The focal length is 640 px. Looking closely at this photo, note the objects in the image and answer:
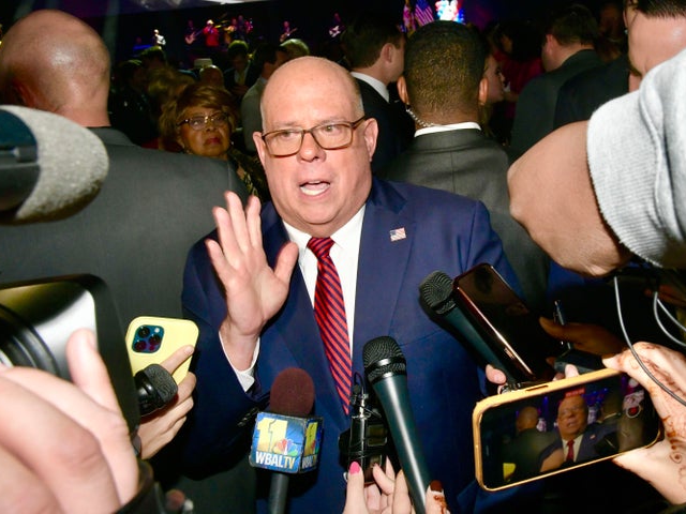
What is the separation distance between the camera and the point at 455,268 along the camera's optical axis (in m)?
2.09

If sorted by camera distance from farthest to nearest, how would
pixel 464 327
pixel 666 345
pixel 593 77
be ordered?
pixel 593 77 > pixel 666 345 > pixel 464 327

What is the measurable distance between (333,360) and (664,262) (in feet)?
4.22

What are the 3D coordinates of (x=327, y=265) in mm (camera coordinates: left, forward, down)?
(52, 2126, 27)

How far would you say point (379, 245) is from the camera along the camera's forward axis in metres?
2.15

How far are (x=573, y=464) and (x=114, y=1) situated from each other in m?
21.0

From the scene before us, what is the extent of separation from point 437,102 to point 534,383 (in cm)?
185

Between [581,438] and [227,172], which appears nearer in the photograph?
[581,438]

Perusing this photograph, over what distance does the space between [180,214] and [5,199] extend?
1724 mm

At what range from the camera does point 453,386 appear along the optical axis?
2.07 m

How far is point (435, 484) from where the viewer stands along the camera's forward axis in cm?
132

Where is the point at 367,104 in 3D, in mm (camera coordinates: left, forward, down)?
(-162, 4259, -1021)

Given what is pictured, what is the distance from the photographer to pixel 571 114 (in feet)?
12.4

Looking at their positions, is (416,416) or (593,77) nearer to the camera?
(416,416)

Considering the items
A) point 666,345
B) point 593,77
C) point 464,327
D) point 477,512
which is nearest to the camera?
point 464,327

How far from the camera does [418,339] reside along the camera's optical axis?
6.66ft

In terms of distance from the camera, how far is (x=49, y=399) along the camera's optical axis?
2.03ft

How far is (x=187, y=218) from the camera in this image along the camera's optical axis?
7.65 ft

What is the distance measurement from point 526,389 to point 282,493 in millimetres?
593

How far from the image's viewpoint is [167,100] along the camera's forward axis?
4565 mm

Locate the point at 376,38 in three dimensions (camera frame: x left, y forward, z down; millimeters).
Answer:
(-244, 4601, -1583)

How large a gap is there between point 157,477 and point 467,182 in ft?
5.70

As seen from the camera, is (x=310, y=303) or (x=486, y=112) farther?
(x=486, y=112)
